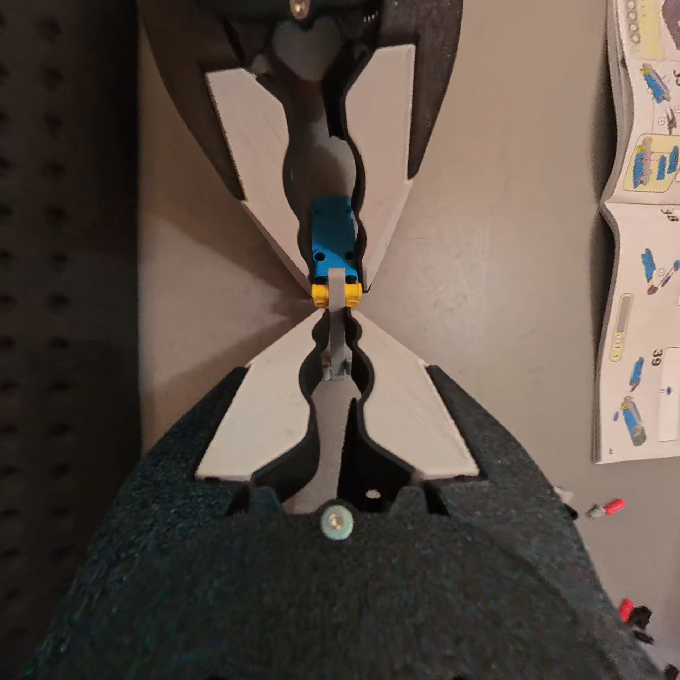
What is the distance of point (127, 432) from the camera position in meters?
0.161

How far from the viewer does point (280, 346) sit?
0.105 m

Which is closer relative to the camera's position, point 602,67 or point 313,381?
point 313,381

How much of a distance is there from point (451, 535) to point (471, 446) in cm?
2.5

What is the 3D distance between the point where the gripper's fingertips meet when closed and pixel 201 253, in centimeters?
9.0

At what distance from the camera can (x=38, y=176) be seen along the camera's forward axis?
138 mm

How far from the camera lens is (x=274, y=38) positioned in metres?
0.102

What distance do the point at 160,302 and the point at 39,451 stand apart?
94 mm

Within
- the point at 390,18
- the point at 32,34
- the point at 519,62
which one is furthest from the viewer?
the point at 519,62

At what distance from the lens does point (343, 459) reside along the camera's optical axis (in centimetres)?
18.7

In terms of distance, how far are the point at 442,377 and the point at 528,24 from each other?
0.251 m

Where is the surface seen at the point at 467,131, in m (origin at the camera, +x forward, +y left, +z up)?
(0.184, -0.082, 0.134)

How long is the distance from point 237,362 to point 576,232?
24.4 cm

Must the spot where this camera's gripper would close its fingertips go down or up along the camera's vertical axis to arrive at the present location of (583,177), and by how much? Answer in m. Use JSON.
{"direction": "up", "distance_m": 0.096}

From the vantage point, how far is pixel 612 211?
0.192 metres

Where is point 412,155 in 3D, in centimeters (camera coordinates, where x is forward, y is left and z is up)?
(11.3, -2.9, 7.3)

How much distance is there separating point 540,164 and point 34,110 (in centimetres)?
28.5

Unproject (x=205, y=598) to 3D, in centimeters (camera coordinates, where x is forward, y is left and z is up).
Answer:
(4.3, 2.0, -3.9)

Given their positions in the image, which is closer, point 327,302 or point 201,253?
point 327,302

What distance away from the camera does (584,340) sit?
20.3 cm

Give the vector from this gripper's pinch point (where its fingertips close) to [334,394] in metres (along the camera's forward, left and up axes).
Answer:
(0.032, 0.003, -0.050)

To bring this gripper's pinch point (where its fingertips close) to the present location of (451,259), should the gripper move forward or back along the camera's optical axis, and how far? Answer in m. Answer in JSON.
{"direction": "forward", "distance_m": 0.036}

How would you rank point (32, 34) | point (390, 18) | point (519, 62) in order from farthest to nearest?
point (519, 62)
point (32, 34)
point (390, 18)

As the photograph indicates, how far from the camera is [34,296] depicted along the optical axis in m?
0.141

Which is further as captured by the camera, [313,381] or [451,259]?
[451,259]

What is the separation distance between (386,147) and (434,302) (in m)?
0.103

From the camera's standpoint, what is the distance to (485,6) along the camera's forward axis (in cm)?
18.0
